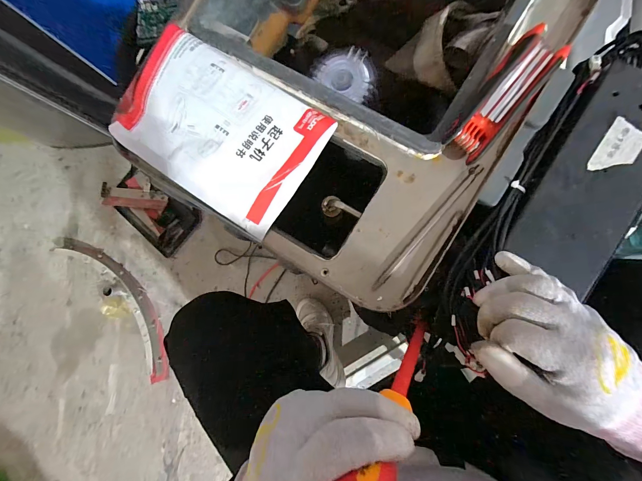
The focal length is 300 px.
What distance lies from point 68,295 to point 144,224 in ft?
1.17

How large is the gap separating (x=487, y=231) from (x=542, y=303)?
82 mm

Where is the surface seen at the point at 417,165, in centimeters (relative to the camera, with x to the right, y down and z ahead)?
(9.2, -7.2, 28.6)

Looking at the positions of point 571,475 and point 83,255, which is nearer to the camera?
point 571,475

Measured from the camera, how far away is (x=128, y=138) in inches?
12.47

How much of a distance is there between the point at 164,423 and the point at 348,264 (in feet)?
3.21

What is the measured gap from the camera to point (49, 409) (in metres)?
0.97

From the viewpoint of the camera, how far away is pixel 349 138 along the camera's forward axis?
0.30m

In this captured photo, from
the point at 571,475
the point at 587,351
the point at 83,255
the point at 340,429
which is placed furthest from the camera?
the point at 83,255

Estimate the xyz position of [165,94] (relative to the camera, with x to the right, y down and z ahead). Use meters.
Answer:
(-0.160, -0.150, 0.309)

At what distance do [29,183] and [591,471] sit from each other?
5.164 ft

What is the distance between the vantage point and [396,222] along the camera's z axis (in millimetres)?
286

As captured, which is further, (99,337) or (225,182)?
(99,337)

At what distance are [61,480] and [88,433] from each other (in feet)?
0.56

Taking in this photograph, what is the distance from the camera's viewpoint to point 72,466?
3.003ft

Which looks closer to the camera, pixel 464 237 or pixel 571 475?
pixel 464 237

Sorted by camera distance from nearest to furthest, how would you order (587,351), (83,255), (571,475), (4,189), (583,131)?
(587,351) < (583,131) < (571,475) < (83,255) < (4,189)

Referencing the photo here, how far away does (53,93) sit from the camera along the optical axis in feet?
2.63

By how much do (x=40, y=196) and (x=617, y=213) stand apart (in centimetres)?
151.2

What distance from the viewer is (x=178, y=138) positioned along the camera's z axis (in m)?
0.30

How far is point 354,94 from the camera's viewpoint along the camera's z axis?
1.162 feet

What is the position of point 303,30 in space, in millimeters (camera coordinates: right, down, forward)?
(-31, -388, 553)

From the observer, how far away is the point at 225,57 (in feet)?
1.00
